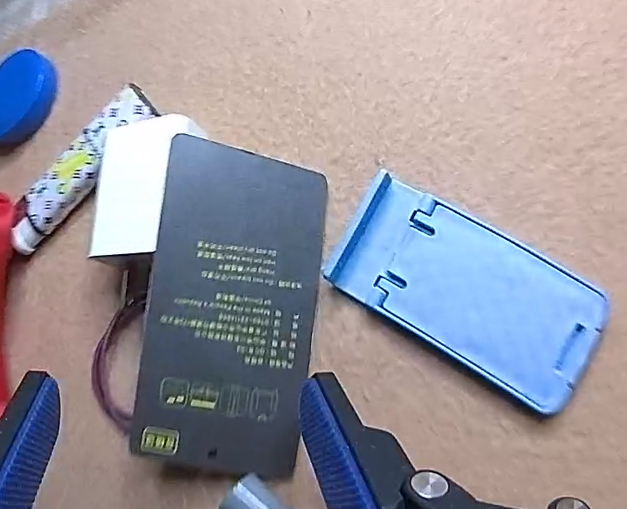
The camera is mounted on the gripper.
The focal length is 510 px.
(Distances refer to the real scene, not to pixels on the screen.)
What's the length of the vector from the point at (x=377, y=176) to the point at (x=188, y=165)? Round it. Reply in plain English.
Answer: Straight-line distance, the point at (x=377, y=176) to the point at (x=188, y=165): 6 centimeters.
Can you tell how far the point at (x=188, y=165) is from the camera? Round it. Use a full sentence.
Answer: The camera is separated from the point at (x=188, y=165) by 15 centimeters.
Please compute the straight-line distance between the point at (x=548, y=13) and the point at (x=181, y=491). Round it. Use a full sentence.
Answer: Between the point at (x=548, y=13) and the point at (x=181, y=491), the distance is 20 centimeters.
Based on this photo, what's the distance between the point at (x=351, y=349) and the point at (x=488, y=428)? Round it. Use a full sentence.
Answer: The estimated distance from the point at (x=488, y=428) to the point at (x=351, y=349) is 5 centimeters.
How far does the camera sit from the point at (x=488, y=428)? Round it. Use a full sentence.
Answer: From the viewpoint of this photo, the point at (x=488, y=428) is 13 centimeters away.
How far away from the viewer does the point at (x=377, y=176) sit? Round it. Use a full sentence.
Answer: The estimated depth of the point at (x=377, y=176) from the camera is 15 centimeters.
